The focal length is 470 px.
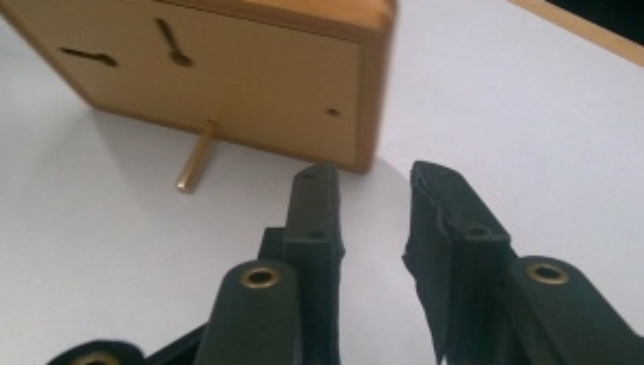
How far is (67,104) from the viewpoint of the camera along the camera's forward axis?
0.906 feet

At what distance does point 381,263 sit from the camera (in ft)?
0.716

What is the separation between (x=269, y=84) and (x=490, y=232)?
14.4 centimetres

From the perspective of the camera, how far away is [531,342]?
0.062 metres

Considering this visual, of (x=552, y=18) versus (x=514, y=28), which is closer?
(x=514, y=28)

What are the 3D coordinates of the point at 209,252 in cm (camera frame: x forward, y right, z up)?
(21.3, -5.1, -3.1)

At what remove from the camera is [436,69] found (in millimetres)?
347

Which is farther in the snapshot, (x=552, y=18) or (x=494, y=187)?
(x=552, y=18)

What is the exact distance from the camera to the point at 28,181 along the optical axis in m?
0.232

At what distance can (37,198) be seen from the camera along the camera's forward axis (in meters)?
0.225

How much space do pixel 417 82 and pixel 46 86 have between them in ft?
0.793

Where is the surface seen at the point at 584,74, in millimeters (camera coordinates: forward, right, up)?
(367, 213, 88)

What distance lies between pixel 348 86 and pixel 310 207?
0.113 meters

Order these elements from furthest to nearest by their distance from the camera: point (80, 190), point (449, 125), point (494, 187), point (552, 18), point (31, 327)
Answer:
point (552, 18) → point (449, 125) → point (494, 187) → point (80, 190) → point (31, 327)

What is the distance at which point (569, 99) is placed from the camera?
1.105 ft

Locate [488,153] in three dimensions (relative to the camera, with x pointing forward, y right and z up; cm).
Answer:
(28.3, 10.2, 1.8)

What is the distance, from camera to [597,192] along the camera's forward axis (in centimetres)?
26.8

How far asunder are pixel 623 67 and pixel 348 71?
1.060 feet

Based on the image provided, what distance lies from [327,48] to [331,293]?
0.379ft

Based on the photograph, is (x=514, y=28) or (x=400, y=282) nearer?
(x=400, y=282)

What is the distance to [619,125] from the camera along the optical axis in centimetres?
31.9

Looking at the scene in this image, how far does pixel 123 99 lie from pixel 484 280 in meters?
0.231

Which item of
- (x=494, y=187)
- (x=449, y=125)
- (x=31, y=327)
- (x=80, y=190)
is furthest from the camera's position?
(x=449, y=125)
